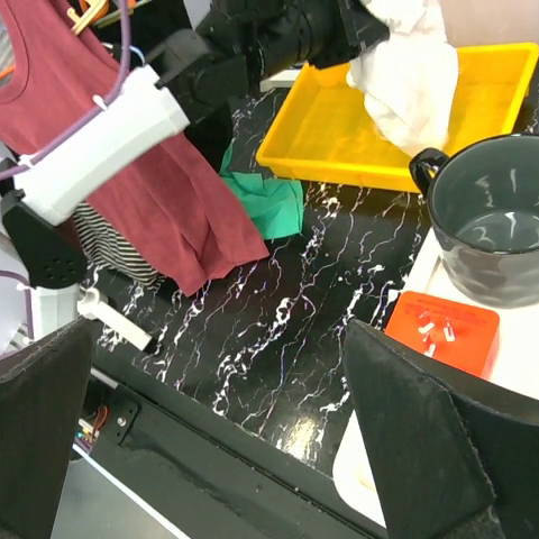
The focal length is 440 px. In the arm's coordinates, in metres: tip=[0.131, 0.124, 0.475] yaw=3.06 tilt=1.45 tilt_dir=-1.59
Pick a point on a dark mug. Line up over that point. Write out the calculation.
Dark mug: at (500, 197)
Going straight down, the gripper lands at: (413, 483)
Error right in the image: about 0.126 m
Error up in the image: about 0.128 m
Image right, in the arm's axes = (cos(yaw), sin(yaw)) = (cos(3.06), sin(3.06)) = (-0.997, 0.082)
Image up, in the arm's axes = (-sin(yaw), cos(yaw)) = (-0.082, -0.997)
Move = error right * image right + error up * image up = 0.126 * (-0.997, 0.082) + 0.128 * (-0.082, -0.997) = (-0.136, -0.117) m
Goal = tip + move = (0.131, 0.124) + (-0.136, -0.117) = (-0.005, 0.007) m
Length of the move = sqrt((-0.136)^2 + (-0.117)^2) = 0.179 m
Lined up before the move (within 0.02 m)? 0.179 >= 0.02, so no
